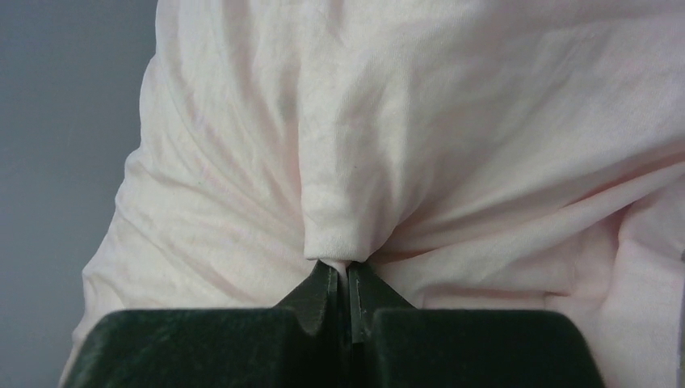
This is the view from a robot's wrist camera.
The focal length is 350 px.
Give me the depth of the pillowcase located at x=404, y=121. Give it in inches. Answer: about 5 inches
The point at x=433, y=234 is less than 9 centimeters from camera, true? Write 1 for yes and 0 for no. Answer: 0
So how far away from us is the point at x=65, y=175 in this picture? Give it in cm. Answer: about 54 centimeters
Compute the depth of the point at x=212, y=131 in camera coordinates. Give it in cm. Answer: about 16 centimeters
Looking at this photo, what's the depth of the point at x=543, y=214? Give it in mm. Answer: about 127 millimeters
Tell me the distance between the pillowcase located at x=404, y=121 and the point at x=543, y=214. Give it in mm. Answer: about 62 millimeters
